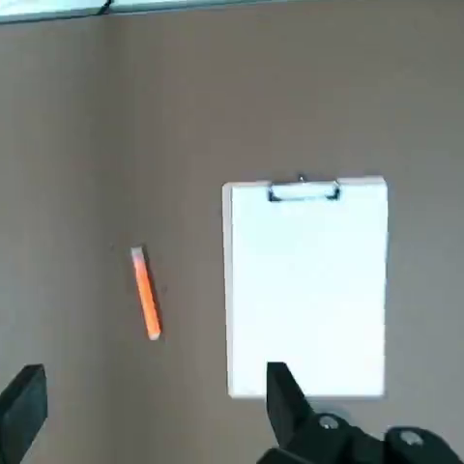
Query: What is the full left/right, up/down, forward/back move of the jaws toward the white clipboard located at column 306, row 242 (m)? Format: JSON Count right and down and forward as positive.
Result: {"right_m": 0.182, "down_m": -0.001, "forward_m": 0.363}
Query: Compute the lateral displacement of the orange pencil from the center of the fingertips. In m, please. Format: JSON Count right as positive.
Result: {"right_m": -0.044}
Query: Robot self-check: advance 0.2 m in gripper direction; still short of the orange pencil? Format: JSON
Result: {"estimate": true}
